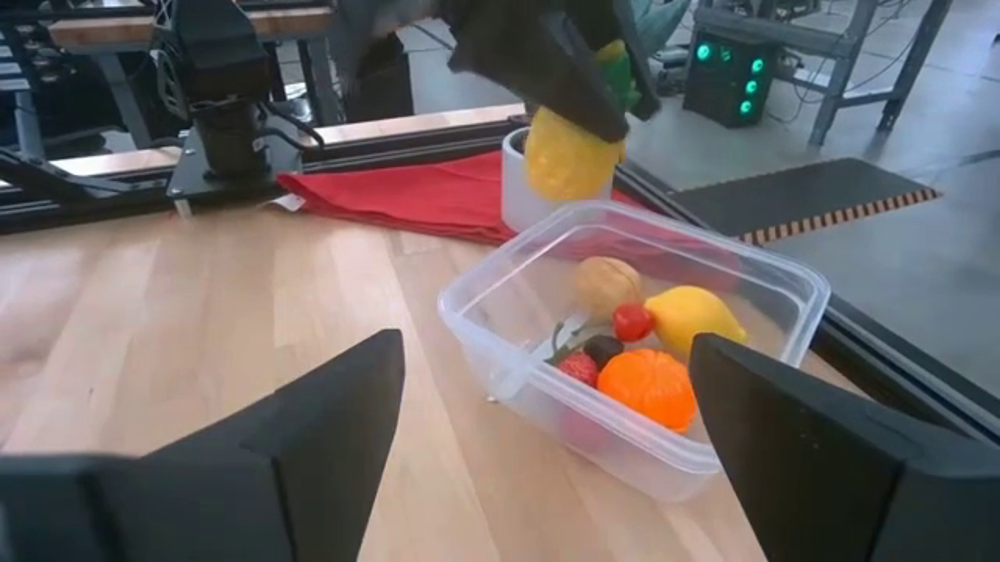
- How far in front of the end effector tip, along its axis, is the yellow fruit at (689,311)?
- 0.190 meters.
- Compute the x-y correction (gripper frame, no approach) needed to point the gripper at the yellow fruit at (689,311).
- Right by 0.108 meters and down by 0.076 meters.
